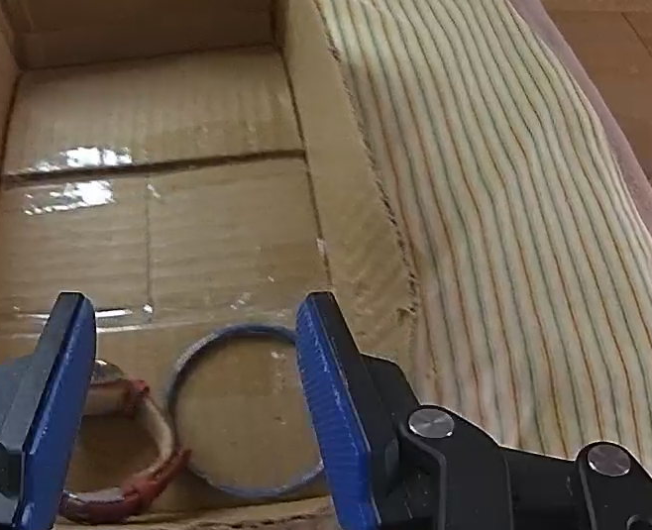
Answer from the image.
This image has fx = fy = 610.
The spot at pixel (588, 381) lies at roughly 0.26 m from the camera.
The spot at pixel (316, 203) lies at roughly 0.28 m from the camera.
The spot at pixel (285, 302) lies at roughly 0.26 m from the camera.
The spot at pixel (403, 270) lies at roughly 0.21 m from the camera.
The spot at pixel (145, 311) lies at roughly 0.25 m from the camera.
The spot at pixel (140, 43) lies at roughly 0.31 m from the camera.
